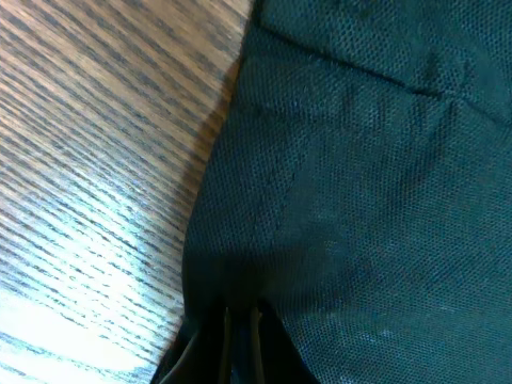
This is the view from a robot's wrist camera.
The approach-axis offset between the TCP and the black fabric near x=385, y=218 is 9mm.
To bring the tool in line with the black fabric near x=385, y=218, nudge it right.
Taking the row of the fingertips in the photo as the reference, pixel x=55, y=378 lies below it.
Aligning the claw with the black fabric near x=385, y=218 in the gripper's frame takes 39mm right and 26mm up.
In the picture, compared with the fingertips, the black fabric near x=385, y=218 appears higher.
